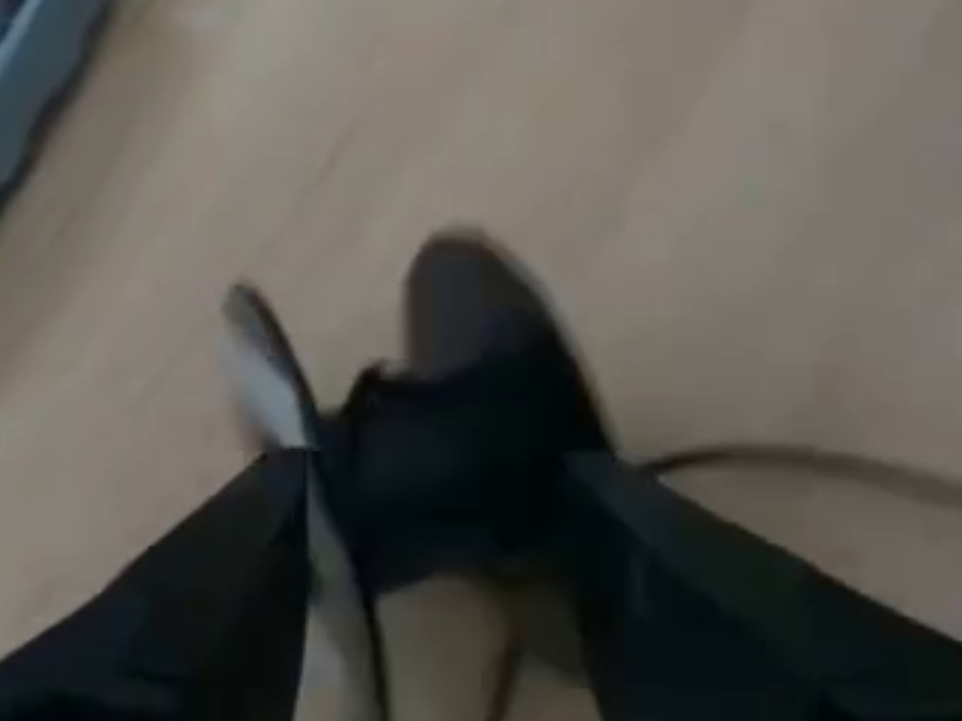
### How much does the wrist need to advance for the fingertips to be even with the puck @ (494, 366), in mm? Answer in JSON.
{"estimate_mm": 26}

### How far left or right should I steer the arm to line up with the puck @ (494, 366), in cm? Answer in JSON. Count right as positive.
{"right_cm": 1.0}

